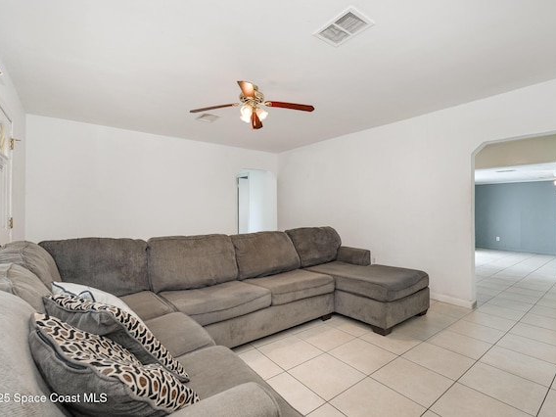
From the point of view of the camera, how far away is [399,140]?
395cm

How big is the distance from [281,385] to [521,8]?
2.99 m

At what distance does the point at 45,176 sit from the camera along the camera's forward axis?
391 centimetres

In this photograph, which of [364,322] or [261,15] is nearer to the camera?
[261,15]

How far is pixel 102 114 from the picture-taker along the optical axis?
3.76m

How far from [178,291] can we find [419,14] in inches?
112

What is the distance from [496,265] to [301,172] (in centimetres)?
476

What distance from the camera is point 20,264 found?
1.49m

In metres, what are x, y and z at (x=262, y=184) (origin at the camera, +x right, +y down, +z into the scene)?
(-0.36, -0.60, 6.74)

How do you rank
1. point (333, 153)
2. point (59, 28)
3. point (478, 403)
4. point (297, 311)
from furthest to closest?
1. point (333, 153)
2. point (297, 311)
3. point (59, 28)
4. point (478, 403)

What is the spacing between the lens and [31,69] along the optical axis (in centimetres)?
260

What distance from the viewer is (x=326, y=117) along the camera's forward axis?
12.6ft

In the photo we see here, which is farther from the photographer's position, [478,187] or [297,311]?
[478,187]

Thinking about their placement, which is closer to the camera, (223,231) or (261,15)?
(261,15)

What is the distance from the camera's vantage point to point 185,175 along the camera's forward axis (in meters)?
5.05

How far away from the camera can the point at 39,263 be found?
1664 mm

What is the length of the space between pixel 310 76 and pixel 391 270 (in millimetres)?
2287

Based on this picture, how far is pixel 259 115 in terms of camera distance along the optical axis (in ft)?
8.52

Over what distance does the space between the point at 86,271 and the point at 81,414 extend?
186 centimetres

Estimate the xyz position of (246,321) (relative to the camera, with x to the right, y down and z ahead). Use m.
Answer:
(-0.28, 1.00, 2.40)

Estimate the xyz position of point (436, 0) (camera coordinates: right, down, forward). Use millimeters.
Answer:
(983, -1291, 1643)

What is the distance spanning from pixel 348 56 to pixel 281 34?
63 centimetres

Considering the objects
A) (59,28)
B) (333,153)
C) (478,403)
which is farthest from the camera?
(333,153)
